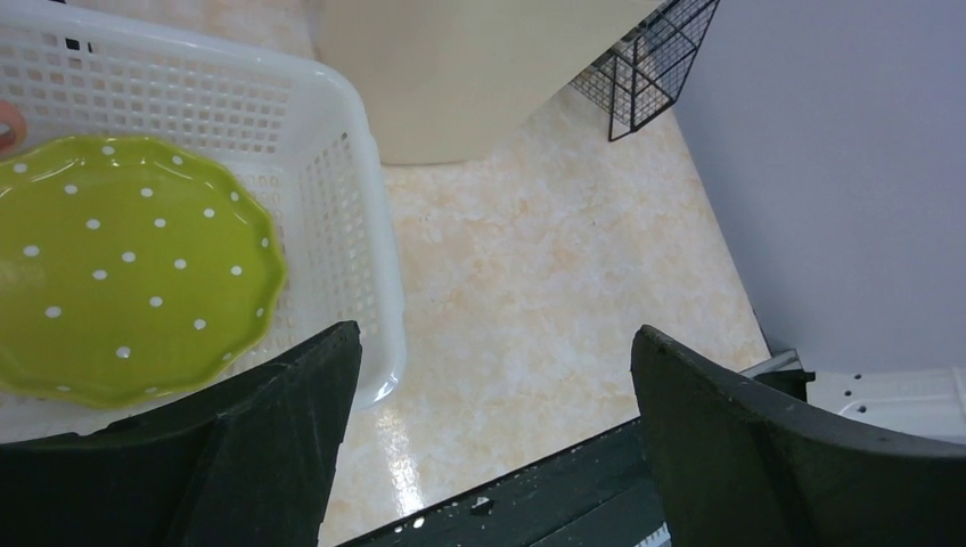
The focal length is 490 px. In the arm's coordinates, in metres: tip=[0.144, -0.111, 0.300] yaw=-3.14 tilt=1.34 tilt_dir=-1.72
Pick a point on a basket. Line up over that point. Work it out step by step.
Basket: at (108, 74)
Going straight down, the gripper lands at: (289, 432)
Error right in the picture: about -0.166 m
Error up in the picture: about 0.207 m
Picture right, in the arm's axes = (cos(yaw), sin(yaw)) = (cos(-3.14), sin(-3.14)) = (-1.000, -0.002)
Picture up, in the arm's axes = (-sin(yaw), cos(yaw)) = (0.002, -1.000)
Move = error right * picture right + error up * picture up = -0.166 * (-1.000, -0.002) + 0.207 * (0.002, -1.000) = (0.166, -0.207) m
New position = tip + move = (0.144, -0.111) + (0.166, -0.207) = (0.310, -0.318) m
Length of the move = sqrt(0.166^2 + (-0.207)^2) = 0.265 m
Lined up before moving (within 0.02 m)? 0.265 >= 0.02, so no
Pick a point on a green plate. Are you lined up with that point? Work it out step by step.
Green plate: at (142, 262)
Going straight down, the gripper lands at: (289, 432)
Error right in the picture: about -0.122 m
Error up in the picture: about 0.105 m
Picture right, in the arm's axes = (cos(yaw), sin(yaw)) = (cos(-3.14), sin(-3.14)) = (-1.000, -0.002)
Picture up, in the arm's axes = (-sin(yaw), cos(yaw)) = (0.002, -1.000)
Move = error right * picture right + error up * picture up = -0.122 * (-1.000, -0.002) + 0.105 * (0.002, -1.000) = (0.122, -0.105) m
New position = tip + move = (0.144, -0.111) + (0.122, -0.105) = (0.266, -0.216) m
Length of the move = sqrt(0.122^2 + (-0.105)^2) = 0.161 m
Lined up (within 0.02 m)? 0.161 >= 0.02, so no
